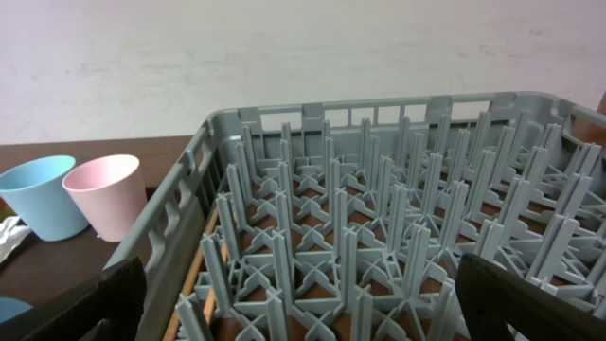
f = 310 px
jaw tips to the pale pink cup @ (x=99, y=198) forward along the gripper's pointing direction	20.0 centimetres
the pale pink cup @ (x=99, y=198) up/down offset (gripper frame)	8.7 centimetres down
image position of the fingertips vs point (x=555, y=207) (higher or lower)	lower
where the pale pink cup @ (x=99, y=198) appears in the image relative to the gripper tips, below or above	above
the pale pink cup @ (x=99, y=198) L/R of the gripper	left
